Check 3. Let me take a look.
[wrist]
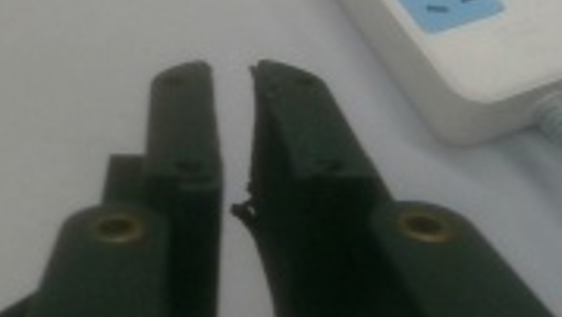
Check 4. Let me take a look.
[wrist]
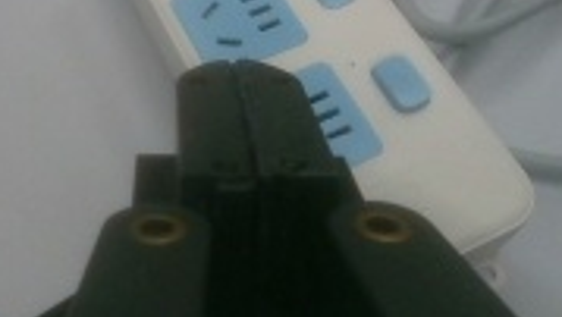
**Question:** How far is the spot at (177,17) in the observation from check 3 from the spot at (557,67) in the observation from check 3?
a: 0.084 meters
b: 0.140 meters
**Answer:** b: 0.140 meters

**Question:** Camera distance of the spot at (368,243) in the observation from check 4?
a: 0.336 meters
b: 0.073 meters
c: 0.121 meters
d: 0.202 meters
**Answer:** b: 0.073 meters

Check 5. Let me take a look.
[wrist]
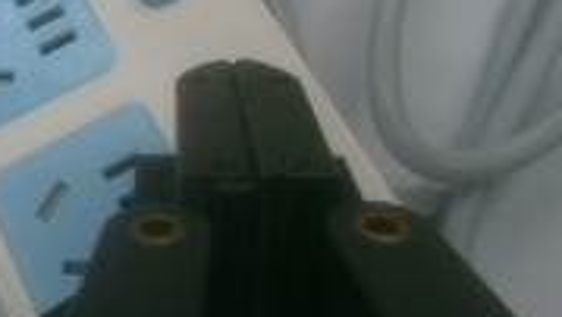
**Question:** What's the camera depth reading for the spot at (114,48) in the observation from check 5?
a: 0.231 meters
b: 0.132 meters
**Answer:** b: 0.132 meters

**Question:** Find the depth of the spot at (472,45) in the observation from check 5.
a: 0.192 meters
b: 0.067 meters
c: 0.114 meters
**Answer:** a: 0.192 meters

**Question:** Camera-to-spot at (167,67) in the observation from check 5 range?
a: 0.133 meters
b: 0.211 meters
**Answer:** a: 0.133 meters

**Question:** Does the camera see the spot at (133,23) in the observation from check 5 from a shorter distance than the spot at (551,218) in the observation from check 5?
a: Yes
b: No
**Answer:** a: Yes

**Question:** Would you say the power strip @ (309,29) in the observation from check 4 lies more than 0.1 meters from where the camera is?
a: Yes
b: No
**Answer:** a: Yes

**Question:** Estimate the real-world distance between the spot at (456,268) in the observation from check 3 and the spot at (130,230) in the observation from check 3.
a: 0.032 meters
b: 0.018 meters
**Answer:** a: 0.032 meters

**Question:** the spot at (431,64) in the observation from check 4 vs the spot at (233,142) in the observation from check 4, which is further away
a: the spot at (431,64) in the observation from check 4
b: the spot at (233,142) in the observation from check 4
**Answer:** a: the spot at (431,64) in the observation from check 4

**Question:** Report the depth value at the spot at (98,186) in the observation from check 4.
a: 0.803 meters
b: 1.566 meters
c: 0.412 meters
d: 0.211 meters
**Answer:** d: 0.211 meters

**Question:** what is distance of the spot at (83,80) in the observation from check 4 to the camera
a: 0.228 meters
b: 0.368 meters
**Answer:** a: 0.228 meters

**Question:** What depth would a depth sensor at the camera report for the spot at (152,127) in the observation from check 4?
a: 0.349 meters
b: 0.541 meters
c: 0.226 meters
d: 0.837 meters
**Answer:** c: 0.226 meters

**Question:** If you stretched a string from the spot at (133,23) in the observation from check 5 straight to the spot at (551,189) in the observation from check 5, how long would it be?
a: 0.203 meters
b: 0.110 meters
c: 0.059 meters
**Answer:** b: 0.110 meters

